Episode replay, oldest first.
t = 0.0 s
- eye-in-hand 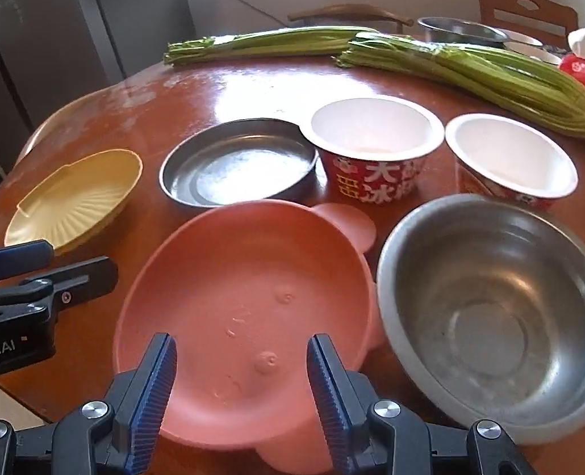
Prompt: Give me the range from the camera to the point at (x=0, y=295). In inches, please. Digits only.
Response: 3.8

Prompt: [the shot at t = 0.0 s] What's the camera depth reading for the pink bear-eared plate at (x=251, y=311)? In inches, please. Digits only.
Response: 7.8

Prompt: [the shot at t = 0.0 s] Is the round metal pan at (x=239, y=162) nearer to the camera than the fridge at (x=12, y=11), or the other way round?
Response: round metal pan

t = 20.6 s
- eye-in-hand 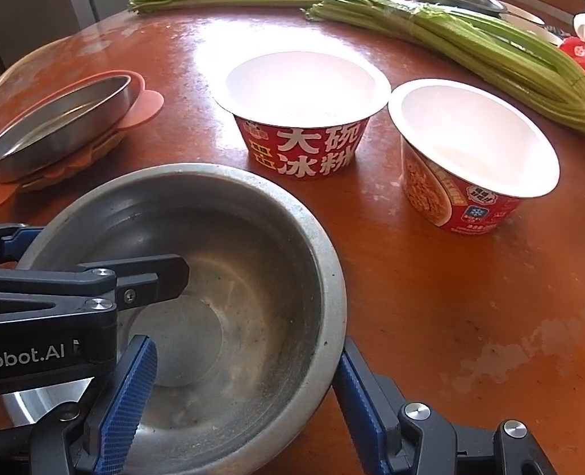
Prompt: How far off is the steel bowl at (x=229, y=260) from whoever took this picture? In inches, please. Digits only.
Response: 6.4

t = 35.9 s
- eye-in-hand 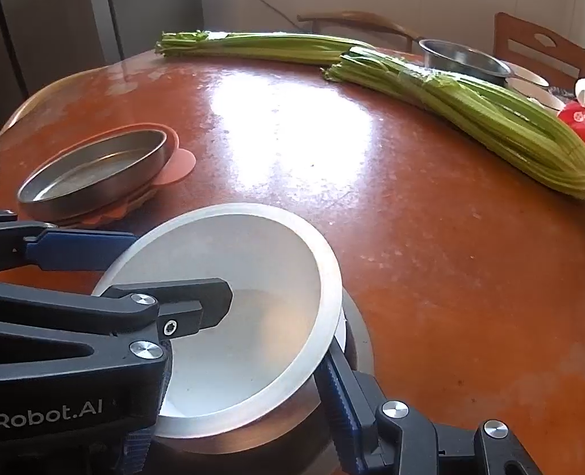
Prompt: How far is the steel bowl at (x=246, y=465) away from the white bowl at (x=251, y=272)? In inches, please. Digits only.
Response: 3.4

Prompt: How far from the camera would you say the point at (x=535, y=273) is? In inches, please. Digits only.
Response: 9.4

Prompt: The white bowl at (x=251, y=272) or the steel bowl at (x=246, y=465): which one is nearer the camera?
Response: steel bowl

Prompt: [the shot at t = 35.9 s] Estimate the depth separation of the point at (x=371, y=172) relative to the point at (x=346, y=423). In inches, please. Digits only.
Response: 9.6

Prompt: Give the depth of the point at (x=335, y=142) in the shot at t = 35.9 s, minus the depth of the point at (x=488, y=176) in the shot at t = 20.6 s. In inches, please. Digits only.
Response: 5.6

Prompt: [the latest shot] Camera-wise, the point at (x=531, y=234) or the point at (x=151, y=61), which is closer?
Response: point at (x=531, y=234)

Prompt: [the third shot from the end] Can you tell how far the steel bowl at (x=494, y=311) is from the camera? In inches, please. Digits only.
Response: 7.3

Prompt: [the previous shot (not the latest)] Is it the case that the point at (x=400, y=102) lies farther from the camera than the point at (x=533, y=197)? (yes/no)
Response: yes

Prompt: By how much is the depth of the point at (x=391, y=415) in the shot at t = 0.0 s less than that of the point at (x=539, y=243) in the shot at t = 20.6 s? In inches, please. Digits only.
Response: 4.5

